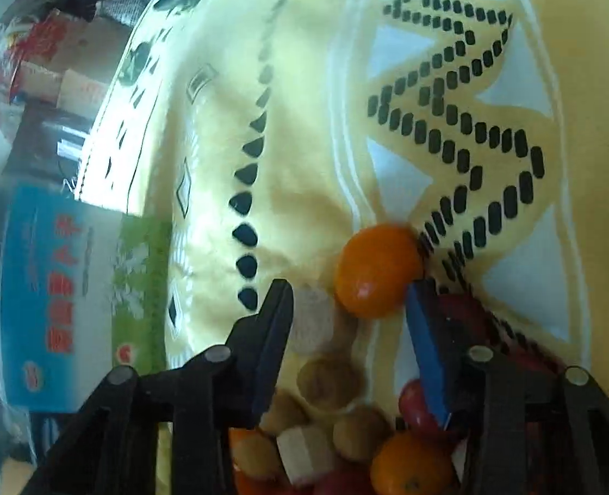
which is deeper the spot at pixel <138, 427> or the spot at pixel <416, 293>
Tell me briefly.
The spot at pixel <416, 293> is the farther one.
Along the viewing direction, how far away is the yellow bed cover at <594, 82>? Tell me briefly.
Looks like 7.3 cm.
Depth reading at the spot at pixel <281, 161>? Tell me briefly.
About 17.8 cm from the camera.
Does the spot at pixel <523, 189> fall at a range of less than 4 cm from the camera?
no
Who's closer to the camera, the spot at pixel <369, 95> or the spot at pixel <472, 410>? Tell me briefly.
Going with the spot at pixel <472, 410>.
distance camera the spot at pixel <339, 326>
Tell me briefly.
Maybe 14.3 cm.
